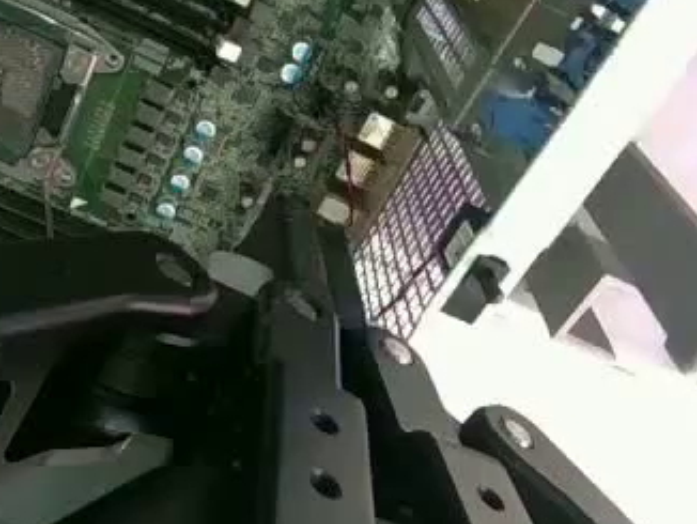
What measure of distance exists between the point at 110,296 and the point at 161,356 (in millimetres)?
12

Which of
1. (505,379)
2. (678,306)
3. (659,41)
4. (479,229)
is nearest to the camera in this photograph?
(659,41)

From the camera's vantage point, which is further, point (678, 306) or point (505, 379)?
point (505, 379)

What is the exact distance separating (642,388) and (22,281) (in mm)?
418

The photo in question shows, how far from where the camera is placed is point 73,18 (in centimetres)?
32.0

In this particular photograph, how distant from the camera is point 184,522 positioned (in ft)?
0.260

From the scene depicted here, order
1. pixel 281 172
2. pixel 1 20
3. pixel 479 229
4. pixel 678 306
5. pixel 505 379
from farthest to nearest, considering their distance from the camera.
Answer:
1. pixel 505 379
2. pixel 281 172
3. pixel 1 20
4. pixel 678 306
5. pixel 479 229

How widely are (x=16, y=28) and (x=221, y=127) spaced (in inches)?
3.52

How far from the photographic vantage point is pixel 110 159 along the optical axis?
1.153 feet

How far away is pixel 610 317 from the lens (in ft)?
1.400

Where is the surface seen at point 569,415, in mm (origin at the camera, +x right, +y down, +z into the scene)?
(116, 82, 465)

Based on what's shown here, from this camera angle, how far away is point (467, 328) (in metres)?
0.224

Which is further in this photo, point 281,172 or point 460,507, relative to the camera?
point 281,172

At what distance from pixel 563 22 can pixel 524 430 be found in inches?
5.44

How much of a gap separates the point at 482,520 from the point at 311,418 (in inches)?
0.82

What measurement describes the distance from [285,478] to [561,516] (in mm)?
43

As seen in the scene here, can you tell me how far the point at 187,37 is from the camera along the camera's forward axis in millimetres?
324

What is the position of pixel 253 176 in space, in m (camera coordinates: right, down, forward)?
(-0.041, -0.036, 0.361)

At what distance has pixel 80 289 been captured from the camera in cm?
9.5

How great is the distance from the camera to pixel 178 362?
106 millimetres

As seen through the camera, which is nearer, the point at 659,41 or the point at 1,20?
the point at 659,41

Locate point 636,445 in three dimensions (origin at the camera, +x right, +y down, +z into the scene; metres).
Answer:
(0.155, 0.100, 0.479)

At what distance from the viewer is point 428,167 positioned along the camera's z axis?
0.987 ft
